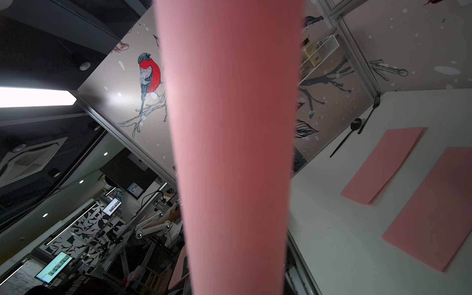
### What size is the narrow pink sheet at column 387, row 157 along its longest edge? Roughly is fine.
approximately 301 millimeters

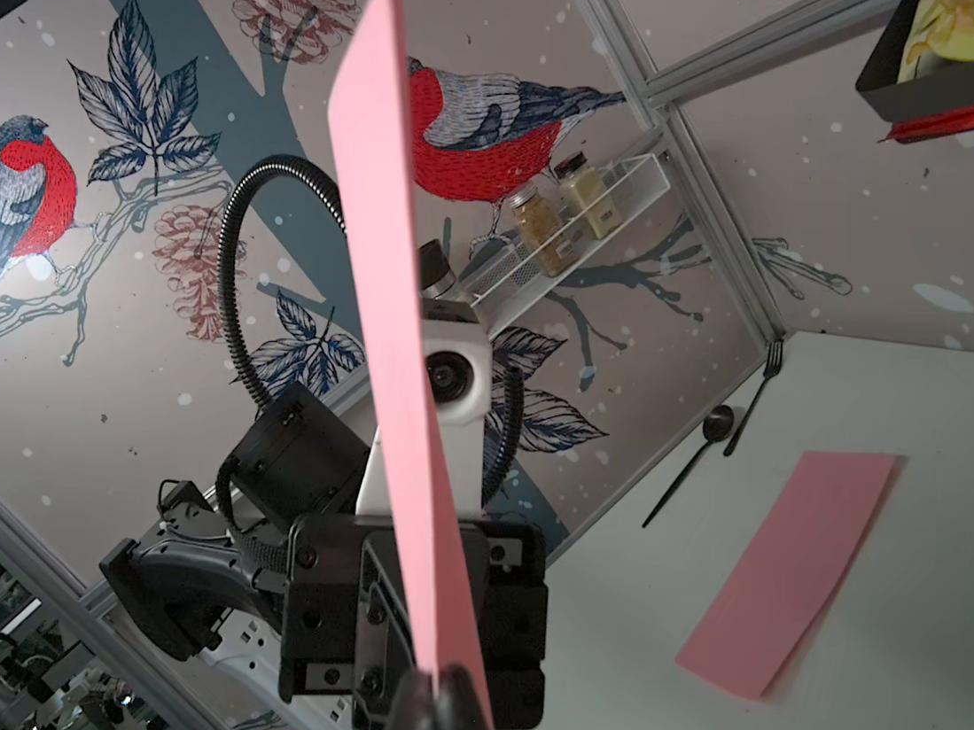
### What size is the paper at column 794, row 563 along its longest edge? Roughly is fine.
approximately 301 millimeters

